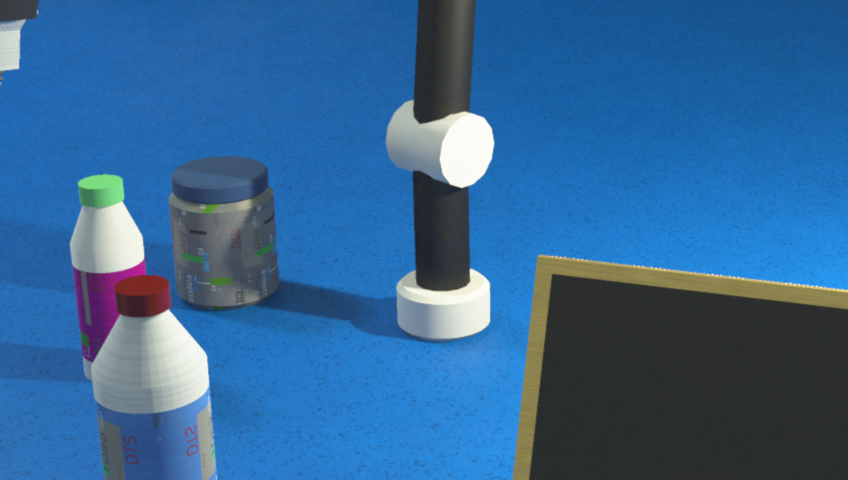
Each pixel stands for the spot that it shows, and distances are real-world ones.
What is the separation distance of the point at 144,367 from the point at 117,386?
0.018 m

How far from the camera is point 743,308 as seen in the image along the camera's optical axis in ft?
2.677

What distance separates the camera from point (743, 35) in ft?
6.567

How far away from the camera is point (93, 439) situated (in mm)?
1068

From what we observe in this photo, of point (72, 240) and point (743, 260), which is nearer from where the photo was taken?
point (72, 240)

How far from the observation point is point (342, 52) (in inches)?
77.84

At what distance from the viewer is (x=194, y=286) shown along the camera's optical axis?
1.252m

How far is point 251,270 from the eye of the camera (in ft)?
4.098

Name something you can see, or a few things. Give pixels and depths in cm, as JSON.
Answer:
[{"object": "jar", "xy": [223, 232], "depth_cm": 123.0}]

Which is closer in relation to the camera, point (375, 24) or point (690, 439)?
point (690, 439)

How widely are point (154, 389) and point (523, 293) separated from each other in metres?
0.444

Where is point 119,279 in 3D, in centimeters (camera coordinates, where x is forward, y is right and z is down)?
(111.8, -20.8, 2.7)

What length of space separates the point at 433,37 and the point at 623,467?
403mm

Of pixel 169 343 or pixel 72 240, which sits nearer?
pixel 169 343

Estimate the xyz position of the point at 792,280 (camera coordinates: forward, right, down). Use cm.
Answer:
(128.4, 28.9, 3.2)

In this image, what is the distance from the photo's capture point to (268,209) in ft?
4.100

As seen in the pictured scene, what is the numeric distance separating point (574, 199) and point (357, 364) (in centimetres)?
37.9

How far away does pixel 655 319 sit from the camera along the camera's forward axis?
2.727 ft
